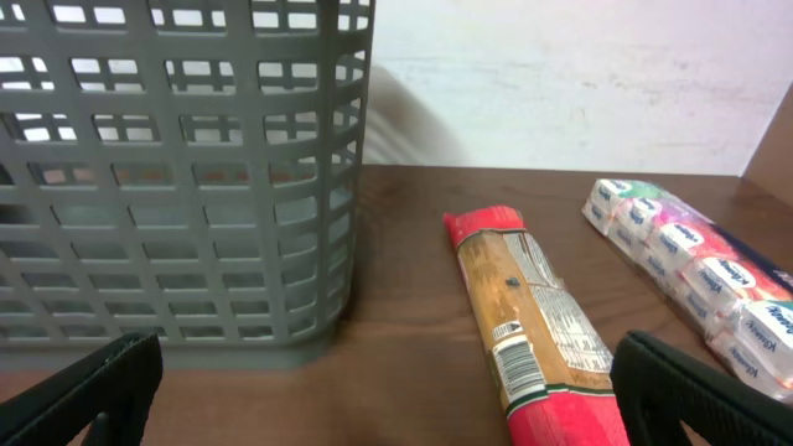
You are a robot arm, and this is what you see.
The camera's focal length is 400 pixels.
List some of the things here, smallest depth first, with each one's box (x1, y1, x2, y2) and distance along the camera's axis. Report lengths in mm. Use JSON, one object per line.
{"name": "gray plastic basket", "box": [0, 0, 374, 368], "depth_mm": 184}
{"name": "red brown snack package", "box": [444, 206, 628, 446], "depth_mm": 263}
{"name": "tissue pack bundle", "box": [582, 180, 793, 403], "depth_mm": 294}

